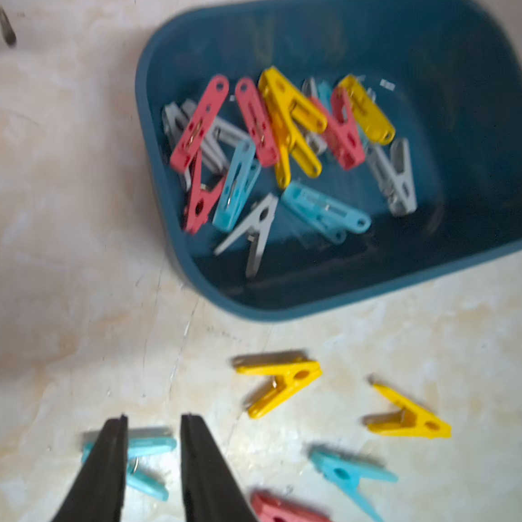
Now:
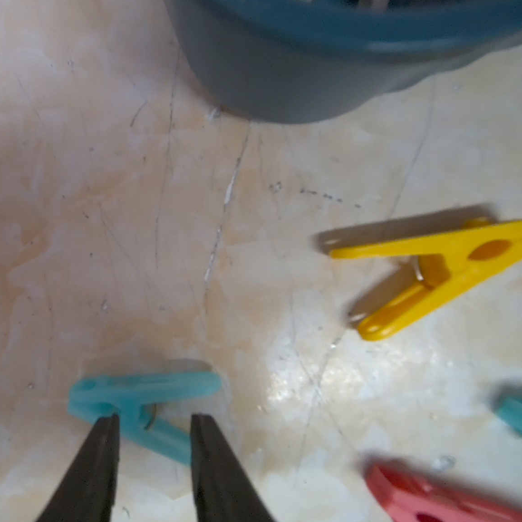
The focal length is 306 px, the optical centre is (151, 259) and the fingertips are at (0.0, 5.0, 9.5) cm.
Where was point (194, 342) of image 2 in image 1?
[161, 418]
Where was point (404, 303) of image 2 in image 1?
[269, 398]
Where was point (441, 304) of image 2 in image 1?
[283, 400]
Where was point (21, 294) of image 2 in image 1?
[51, 382]
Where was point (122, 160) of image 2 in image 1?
[129, 304]
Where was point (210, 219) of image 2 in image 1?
[175, 343]
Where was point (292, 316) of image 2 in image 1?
[215, 403]
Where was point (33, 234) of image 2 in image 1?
[67, 342]
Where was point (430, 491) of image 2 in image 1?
[280, 505]
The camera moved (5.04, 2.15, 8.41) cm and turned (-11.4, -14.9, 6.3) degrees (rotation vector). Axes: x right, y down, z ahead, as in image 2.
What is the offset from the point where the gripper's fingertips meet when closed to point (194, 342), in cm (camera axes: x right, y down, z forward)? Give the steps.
In image 1: (161, 418)
Lens distortion: small
Corrected for the turn = (161, 418) rotated by (11.4, 14.9, -6.3) degrees = (253, 346)
Parallax in x = 253 - 194 = 59 px
Pixels from centre = 253 - 151 = 102 px
Depth = (focal length * move right - pixels from centre * move ahead) / parallax = (306 * 5.04 - 102 * 8.41) / 59 = (1542.24 - 857.82) / 59 = 684.42 / 59 = 11.6 cm
Right of the camera: about 1.6 cm
Down from the camera: about 2.9 cm
From the fingertips = (right, down, depth) - fingertips = (1.6, 2.9, 11.6) - (0.0, 5.0, 9.5) = (1.6, -2.1, 2.1) cm
Would the fingertips close on that exact spot? no
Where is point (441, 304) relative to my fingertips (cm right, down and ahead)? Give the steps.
In image 1: (283, 400)
Lens distortion: small
Corrected for the turn = (283, 400) rotated by (11.4, 14.9, -6.3) degrees = (392, 327)
Parallax in x = 392 - 441 = -49 px
Pixels from centre = 392 - 151 = 241 px
Depth = (focal length * move right - pixels from centre * move ahead) / parallax = (306 * 5.04 - 241 * 8.41) / (-49) = (1542.24 - 2026.81) / (-49) = -484.57 / (-49) = 9.9 cm
Right of the camera = (x - centre x) * depth / focal length = (441 - 151) * 9.9 / 306 = 9.4 cm
Down from the camera = (y - centre y) * depth / focal length = (304 - 259) * 9.9 / 306 = 1.5 cm
From the fingertips = (right, down, depth) - fingertips = (9.4, 1.5, 9.9) - (0.0, 5.0, 9.5) = (9.4, -3.5, 0.4) cm
Would the fingertips close on that exact spot? no
